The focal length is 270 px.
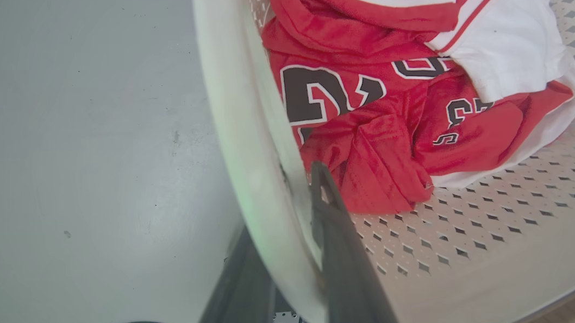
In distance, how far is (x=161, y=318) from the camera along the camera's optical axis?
501 millimetres

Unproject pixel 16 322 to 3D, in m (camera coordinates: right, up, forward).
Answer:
(-0.500, -0.298, 0.497)

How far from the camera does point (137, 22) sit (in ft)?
1.378

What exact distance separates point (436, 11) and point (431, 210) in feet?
0.543

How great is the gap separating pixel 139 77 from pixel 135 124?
0.076 meters

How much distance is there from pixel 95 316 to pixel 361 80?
609 millimetres

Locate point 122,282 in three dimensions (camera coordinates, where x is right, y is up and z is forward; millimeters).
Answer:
(-287, -211, 482)

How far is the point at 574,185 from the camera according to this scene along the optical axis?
0.202 metres

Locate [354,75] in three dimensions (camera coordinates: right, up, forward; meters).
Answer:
(0.053, 0.069, 0.206)

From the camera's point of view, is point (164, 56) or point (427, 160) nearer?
point (427, 160)

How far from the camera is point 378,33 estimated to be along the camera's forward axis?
0.201m

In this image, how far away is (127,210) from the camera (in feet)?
1.511

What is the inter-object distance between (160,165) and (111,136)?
0.092 meters

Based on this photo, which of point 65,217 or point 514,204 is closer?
point 514,204

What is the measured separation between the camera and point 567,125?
0.231m

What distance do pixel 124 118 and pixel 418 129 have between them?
0.442 meters

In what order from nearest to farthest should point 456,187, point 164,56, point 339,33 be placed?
point 339,33 → point 456,187 → point 164,56

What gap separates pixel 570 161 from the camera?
0.720 feet

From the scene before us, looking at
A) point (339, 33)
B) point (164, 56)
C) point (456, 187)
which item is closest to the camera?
point (339, 33)

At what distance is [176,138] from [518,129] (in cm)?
46.0

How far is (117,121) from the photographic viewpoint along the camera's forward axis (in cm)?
44.9

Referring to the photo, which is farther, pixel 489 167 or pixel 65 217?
pixel 65 217

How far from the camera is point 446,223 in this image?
21.3cm
